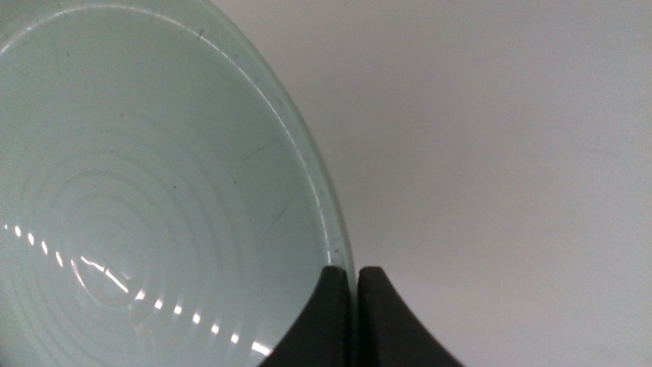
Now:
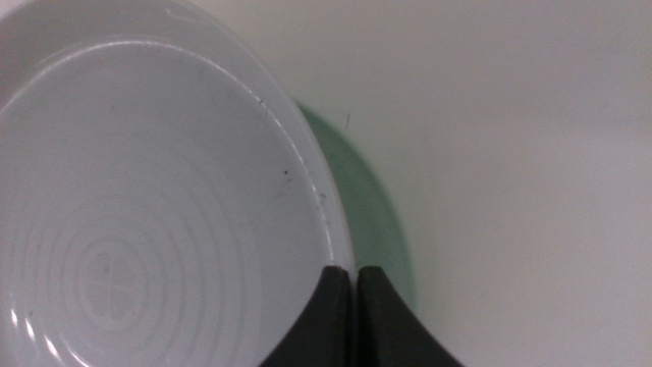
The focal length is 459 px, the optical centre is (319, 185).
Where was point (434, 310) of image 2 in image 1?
[344, 222]
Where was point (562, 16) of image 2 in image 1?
out of view
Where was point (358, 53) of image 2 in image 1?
[276, 21]
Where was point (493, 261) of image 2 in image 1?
[386, 181]
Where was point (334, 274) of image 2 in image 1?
on the gripper
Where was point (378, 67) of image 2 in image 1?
[292, 32]
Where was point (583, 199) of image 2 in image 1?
[450, 127]
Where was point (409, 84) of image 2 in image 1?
[317, 45]
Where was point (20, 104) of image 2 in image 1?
out of view
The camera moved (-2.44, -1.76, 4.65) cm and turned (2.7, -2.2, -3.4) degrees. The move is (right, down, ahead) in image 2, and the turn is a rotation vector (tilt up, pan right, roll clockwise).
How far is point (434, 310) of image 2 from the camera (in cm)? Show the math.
Match in image 1: (344, 222)
Lens distortion: small
Corrected for the turn = (344, 222) rotated by (-2.7, 2.2, 3.4) degrees = (359, 246)
Shift in x = 359 - 434 = -75 px
Pixels from centre = 359 - 319 = 40 px
Depth = (focal length * move right - pixels from centre * move ahead) / shift = (459 * (-2.44) - 40 * 4.65) / (-75) = (-1119.96 - 186) / (-75) = -1305.96 / (-75) = 17.4 cm
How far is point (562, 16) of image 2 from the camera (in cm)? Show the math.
Match in image 1: out of view, so can't triangulate
Depth: about 17.3 cm
